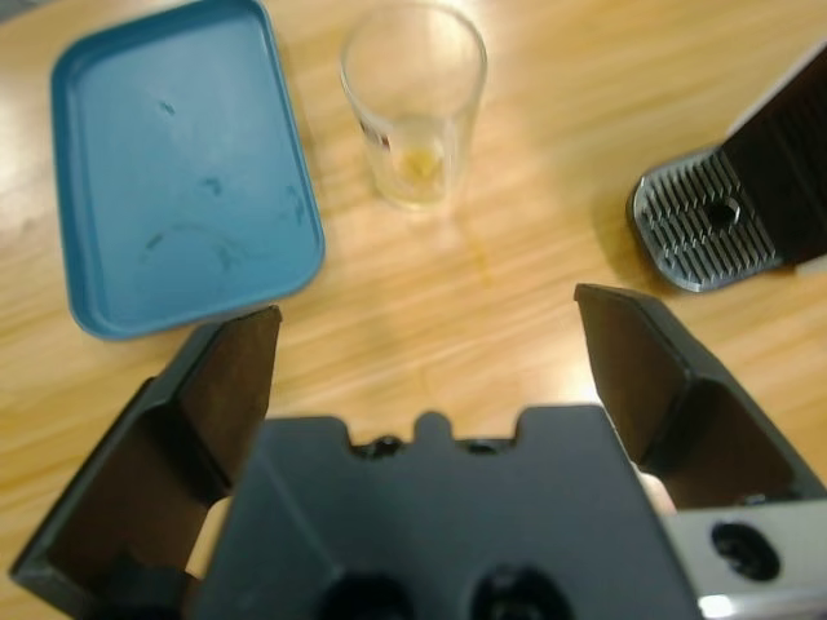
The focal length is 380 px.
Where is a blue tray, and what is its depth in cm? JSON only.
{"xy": [190, 222], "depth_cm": 26.0}
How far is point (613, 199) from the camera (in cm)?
25.8
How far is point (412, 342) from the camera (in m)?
0.247
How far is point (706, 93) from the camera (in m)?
0.268
